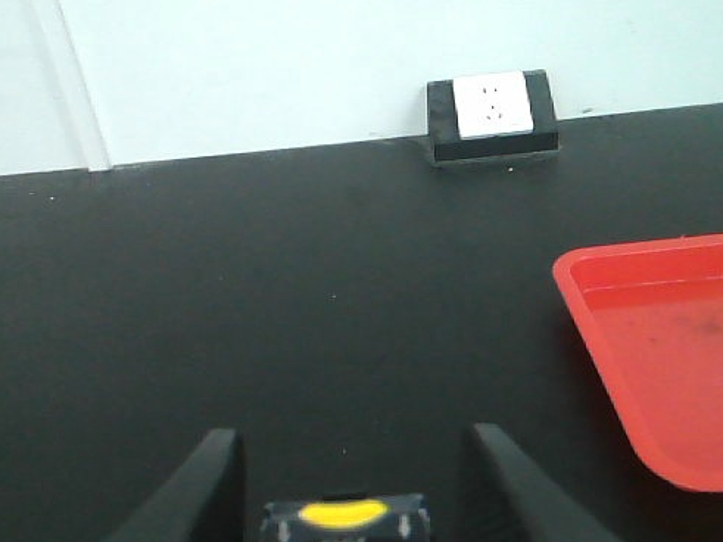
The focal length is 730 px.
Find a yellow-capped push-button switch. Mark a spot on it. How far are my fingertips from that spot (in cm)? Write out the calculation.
Where the fingertips would meet: at (358, 476), depth ≈ 12.0 cm
Yellow-capped push-button switch: at (327, 514), depth ≈ 10.5 cm
Ahead = object depth - fingertip depth = 10.5 - 12.0 = -1.5 cm
Right of the fingertips ≈ -0.4 cm
Down from the fingertips ≈ 0.2 cm
Distance = √(ahead² + right² + down²) = √((-1.5)² + (-0.4)² + 0.2²) = 1.6 cm
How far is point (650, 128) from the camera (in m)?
0.881
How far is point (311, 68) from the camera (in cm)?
89.7
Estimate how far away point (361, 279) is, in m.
0.680
